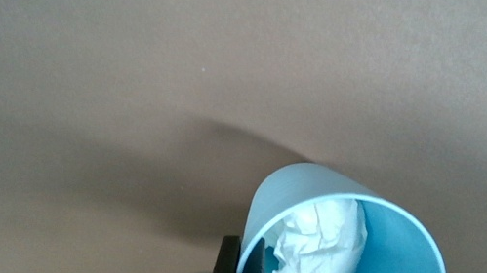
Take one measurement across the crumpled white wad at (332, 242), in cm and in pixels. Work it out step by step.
Physical span: about 4.8 cm
Edge pixels: (276, 258), (366, 233)
Span in pixels = sqrt((366 - 276)^2 + (258 - 233)^2) = 93 px
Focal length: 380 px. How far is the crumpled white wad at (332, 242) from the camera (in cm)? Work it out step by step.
Distance from the camera = focal length * physical span / span in pixels = 380 * 4.8 / 93 = 19.6 cm
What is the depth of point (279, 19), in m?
0.192
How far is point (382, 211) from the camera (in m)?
0.181
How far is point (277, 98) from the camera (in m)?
0.203
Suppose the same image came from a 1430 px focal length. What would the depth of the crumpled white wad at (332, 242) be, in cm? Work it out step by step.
Distance from the camera = focal length * physical span / span in pixels = 1430 * 4.8 / 93 = 73.8 cm
